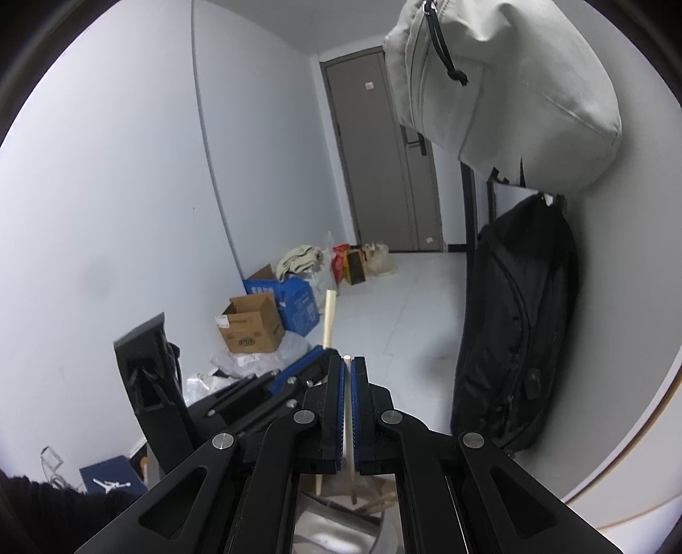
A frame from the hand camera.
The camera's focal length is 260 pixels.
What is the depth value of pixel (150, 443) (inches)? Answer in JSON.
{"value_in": 3.3}
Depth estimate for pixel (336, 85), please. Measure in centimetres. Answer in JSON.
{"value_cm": 185.1}
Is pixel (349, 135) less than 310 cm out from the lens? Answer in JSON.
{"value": true}
